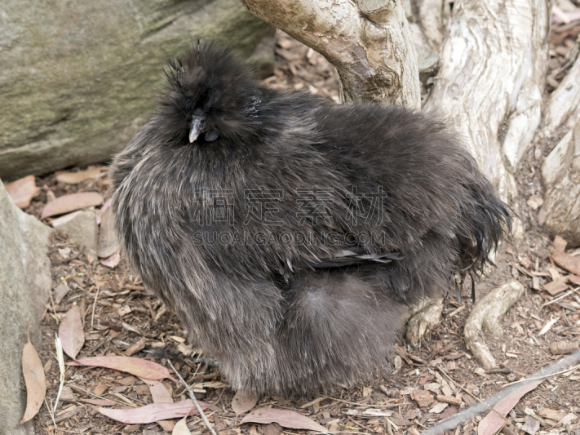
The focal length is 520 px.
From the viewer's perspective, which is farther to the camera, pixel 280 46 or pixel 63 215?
pixel 280 46

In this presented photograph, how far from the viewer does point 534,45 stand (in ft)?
11.5

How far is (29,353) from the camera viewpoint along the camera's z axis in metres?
2.59

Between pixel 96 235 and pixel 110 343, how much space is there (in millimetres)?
833

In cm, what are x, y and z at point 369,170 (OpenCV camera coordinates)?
(35, -21, 230)

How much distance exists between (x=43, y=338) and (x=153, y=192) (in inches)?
44.5

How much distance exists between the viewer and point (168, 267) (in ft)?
7.93

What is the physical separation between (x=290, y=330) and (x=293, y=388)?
323mm

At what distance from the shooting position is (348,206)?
2.32 meters

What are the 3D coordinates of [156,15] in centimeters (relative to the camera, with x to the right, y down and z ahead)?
(-95, -143, 367)

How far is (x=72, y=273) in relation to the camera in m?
3.21

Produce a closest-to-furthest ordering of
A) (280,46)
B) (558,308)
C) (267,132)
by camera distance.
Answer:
(267,132)
(558,308)
(280,46)

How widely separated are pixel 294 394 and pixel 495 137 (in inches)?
77.2

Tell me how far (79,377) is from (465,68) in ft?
9.67

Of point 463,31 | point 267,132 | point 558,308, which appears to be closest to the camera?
point 267,132

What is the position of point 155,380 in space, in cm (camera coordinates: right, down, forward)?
(-71, 86, 274)

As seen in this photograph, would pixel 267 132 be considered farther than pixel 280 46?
No

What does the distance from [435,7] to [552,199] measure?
1.77 m

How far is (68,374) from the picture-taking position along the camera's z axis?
2.72 m

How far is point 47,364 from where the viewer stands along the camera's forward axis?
8.88ft

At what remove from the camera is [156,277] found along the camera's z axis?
252 centimetres

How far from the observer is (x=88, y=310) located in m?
3.08

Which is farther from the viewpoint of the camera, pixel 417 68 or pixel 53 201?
pixel 53 201
